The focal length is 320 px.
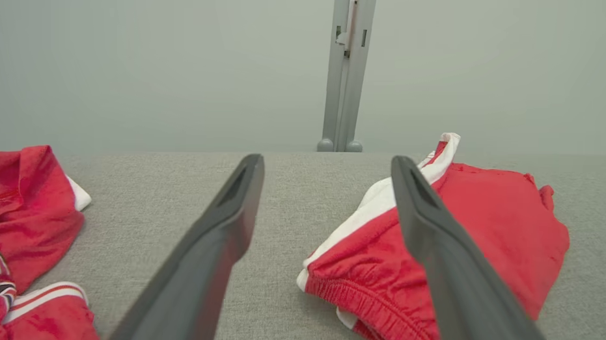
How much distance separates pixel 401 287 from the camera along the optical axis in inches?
7.61

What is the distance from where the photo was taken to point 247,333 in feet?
0.702

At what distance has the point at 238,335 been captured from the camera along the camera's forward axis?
21.2 centimetres

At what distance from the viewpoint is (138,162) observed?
1.308ft

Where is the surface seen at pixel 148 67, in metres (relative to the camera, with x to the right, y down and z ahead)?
(-0.312, -0.207, 0.641)

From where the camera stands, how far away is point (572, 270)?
0.268m

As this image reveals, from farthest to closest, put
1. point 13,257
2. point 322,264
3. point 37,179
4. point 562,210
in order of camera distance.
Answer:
point 562,210 > point 37,179 > point 13,257 > point 322,264

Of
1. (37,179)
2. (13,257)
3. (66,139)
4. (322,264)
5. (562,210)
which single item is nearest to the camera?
(322,264)

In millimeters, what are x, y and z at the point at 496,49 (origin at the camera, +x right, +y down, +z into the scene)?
(440, -274, 682)

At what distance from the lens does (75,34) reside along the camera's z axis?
1.945 feet

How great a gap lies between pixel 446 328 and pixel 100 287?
251 millimetres

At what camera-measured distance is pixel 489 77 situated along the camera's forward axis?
2.351 feet

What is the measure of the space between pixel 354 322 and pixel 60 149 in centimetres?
76.1

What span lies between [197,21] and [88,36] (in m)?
0.207

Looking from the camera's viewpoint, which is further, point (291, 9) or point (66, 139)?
point (66, 139)

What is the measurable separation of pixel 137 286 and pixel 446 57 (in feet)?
2.328

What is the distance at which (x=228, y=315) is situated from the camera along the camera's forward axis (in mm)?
224

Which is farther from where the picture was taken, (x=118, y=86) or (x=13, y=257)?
(x=118, y=86)

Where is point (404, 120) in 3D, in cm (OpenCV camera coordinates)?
(24.7, -12.0, 75.5)

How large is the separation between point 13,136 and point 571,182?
1021mm

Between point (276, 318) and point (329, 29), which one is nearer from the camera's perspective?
point (276, 318)

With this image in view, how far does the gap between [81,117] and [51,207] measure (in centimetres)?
49.5

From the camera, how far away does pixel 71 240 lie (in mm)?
269
